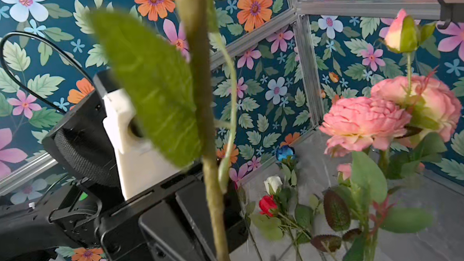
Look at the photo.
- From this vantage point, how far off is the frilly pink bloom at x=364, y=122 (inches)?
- Approximately 9.0 inches.
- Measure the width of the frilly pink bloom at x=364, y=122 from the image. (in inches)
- Approximately 1.7 inches.
